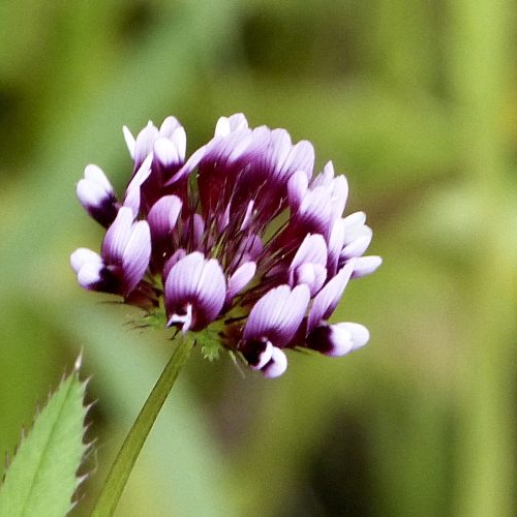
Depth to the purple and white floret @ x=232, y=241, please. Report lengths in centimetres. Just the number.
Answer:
11.5
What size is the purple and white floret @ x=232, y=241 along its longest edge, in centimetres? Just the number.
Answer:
2.6
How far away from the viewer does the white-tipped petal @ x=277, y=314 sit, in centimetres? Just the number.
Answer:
11.0
